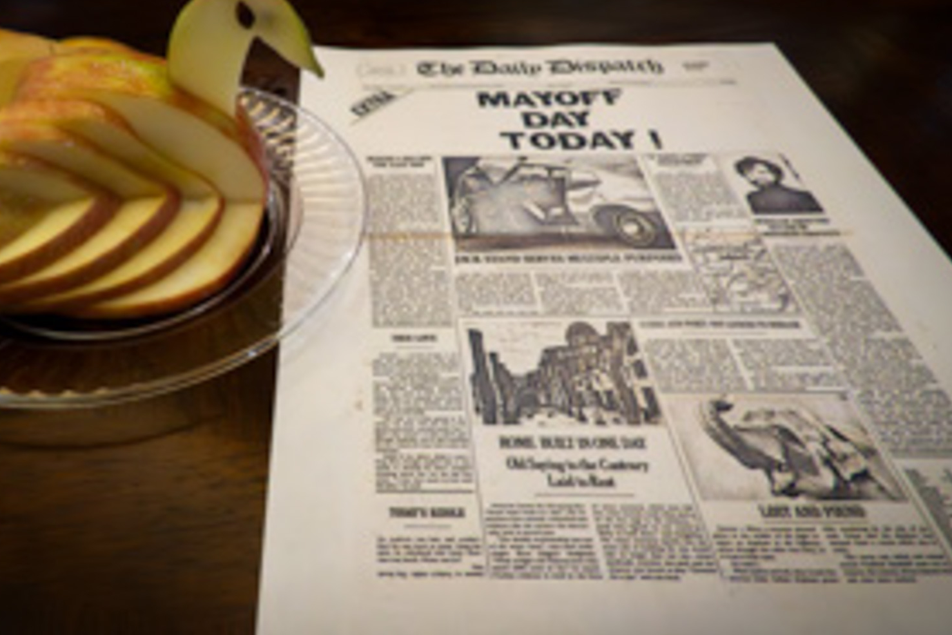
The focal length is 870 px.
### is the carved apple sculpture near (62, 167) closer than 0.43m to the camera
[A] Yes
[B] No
A

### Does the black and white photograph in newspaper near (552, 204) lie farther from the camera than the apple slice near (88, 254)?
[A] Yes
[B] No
A

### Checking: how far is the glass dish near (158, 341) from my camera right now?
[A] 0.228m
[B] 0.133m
A

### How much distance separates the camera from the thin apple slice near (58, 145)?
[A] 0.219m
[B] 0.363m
A

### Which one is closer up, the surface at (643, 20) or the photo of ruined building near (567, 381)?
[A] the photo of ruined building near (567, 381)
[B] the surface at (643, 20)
A

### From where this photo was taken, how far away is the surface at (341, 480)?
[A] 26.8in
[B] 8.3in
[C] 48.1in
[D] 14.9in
B

